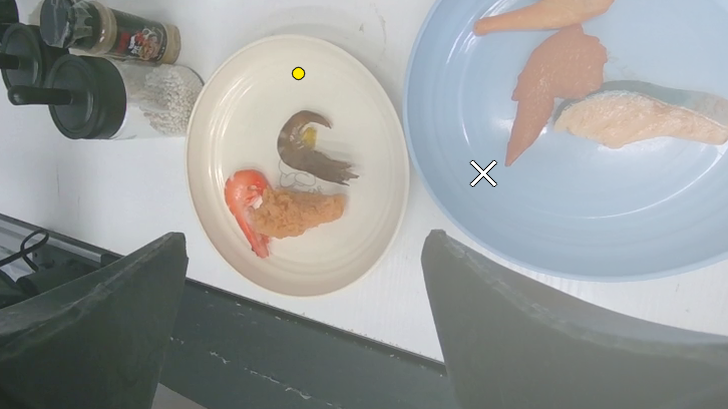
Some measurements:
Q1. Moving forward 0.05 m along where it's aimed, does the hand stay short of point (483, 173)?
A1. Yes

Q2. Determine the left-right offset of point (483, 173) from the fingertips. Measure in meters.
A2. Right by 0.113 m

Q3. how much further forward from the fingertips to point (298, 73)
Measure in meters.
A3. 0.196 m

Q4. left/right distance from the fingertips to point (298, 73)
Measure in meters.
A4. Left by 0.007 m

